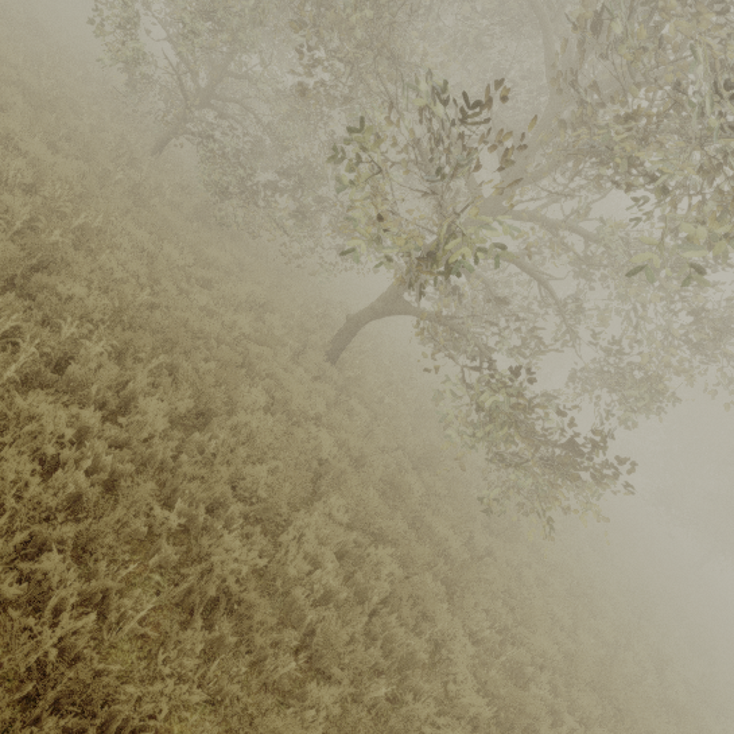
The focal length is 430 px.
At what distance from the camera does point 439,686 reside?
5.41m

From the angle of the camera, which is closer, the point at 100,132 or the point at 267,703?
the point at 267,703

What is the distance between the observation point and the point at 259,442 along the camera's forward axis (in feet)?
19.2

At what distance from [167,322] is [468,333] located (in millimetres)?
5628

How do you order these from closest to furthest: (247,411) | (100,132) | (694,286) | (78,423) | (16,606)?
(16,606) → (78,423) → (247,411) → (694,286) → (100,132)

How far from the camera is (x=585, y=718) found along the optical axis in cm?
726

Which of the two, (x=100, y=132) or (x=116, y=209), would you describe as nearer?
(x=116, y=209)

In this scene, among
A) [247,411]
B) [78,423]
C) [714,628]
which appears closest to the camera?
[78,423]

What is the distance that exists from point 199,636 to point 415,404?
9249 mm

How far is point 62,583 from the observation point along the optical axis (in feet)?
11.0

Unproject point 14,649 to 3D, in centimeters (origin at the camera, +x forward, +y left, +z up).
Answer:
(304, 248, -198)

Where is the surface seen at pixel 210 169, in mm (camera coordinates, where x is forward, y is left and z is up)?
(10593, 3966, 5022)

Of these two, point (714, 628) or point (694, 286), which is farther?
point (714, 628)

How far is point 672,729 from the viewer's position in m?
8.62

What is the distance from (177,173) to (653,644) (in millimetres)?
18379

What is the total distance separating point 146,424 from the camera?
527 cm

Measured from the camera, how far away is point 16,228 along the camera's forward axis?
234 inches

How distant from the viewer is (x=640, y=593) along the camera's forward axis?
15.0 metres

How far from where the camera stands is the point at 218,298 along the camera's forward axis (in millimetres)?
9179

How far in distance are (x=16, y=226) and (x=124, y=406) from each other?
10.4ft

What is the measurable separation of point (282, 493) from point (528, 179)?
7743mm

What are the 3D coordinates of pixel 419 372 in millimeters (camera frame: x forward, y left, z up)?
(17008, -2030, -175)

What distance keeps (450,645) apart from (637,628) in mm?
8369
